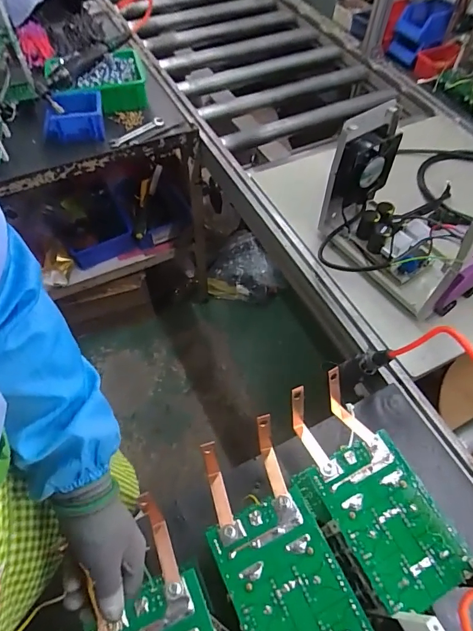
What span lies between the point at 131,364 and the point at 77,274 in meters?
0.38

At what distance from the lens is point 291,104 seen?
1.26 m

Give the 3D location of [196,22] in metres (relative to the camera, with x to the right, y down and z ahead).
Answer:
(-0.141, -1.041, 1.475)

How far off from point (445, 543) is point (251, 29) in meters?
1.63

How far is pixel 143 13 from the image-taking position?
1489 millimetres

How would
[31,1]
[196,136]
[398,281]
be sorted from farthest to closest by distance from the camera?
[31,1]
[196,136]
[398,281]

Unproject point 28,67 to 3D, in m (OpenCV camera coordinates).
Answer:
(-0.571, -0.679, 1.138)

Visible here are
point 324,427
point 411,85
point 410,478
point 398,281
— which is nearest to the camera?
point 410,478

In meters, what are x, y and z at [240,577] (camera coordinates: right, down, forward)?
(0.004, 0.265, 0.398)

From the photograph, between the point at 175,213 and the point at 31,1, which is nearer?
the point at 175,213

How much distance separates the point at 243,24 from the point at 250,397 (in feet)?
4.32

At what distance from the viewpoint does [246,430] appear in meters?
1.31

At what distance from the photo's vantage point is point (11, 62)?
1.04 meters

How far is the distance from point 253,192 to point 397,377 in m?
0.52

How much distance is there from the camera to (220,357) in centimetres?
148.1

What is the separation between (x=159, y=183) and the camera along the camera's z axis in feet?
4.47

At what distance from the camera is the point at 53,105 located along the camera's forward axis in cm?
100.2

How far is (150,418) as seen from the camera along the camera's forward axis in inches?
53.83

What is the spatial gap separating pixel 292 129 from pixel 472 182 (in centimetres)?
48.2

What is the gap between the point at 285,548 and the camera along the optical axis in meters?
0.41

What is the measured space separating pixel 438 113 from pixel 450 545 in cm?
110.9

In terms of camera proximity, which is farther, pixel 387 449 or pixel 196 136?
pixel 196 136

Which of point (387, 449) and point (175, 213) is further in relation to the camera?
point (175, 213)
